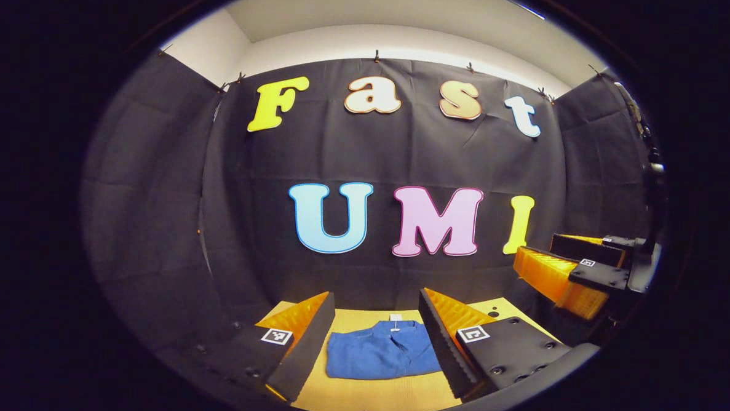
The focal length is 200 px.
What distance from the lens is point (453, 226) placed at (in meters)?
0.74

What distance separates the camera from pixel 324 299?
0.413ft

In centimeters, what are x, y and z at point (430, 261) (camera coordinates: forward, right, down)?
(77.0, 27.8, 27.0)

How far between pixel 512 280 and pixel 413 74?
1.25m

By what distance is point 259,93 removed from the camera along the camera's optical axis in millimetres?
723

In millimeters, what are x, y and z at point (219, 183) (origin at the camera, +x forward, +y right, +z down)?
(758, -705, -130)

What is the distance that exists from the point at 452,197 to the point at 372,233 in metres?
0.36

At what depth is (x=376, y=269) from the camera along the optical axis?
2.586ft

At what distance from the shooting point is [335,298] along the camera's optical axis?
2.669ft

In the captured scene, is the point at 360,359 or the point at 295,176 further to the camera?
the point at 295,176

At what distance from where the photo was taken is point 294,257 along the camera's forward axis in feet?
2.62

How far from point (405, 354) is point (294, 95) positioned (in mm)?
1228

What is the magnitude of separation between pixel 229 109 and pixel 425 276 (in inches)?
53.05

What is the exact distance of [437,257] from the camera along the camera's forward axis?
2.514 ft

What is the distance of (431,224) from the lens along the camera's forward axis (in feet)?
2.44

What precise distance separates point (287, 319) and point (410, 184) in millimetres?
707

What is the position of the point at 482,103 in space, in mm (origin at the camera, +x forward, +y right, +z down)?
(675, 531, -547)

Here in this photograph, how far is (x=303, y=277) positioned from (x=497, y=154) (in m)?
1.07

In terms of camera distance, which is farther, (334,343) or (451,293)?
(451,293)

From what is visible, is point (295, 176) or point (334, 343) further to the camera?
point (295, 176)

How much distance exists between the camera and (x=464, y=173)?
0.72 metres
